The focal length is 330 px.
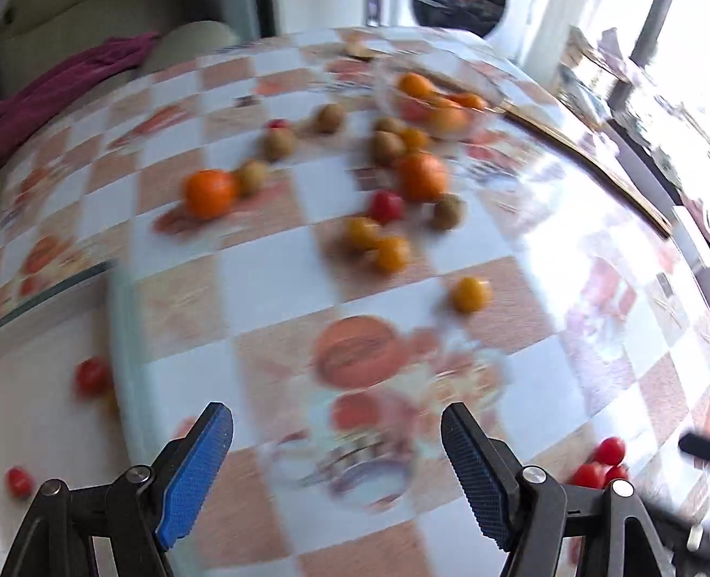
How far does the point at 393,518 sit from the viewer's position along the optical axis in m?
0.141

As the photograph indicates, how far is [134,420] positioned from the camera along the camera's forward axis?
12.5 centimetres

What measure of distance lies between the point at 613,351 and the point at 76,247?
0.437 metres

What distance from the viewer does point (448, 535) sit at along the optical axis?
136mm

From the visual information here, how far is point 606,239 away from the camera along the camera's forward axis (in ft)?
0.796

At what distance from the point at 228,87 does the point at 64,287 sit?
286 mm

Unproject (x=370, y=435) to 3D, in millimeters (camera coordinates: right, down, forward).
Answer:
(9, 76, 162)

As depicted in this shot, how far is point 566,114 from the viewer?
34.1 centimetres

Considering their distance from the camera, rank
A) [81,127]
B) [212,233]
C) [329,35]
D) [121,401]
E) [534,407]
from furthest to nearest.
[329,35] > [81,127] > [212,233] > [534,407] > [121,401]

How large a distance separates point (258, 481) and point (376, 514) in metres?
0.064

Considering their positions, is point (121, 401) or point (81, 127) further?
point (81, 127)

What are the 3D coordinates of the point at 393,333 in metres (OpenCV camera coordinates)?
(0.022, 0.025, 0.190)

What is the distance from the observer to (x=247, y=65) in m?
0.341

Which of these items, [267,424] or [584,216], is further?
[584,216]

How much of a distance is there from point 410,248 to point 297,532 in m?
0.184

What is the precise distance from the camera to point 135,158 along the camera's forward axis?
0.853 ft

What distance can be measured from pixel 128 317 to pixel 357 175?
19.1 cm

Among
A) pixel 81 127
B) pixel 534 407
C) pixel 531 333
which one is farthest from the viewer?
pixel 81 127

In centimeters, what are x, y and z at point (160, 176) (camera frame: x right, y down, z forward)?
(-16.8, -10.2, 24.6)

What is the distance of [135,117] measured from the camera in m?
0.298

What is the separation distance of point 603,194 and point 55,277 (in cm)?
52.6

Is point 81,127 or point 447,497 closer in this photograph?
point 447,497

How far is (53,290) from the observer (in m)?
0.156
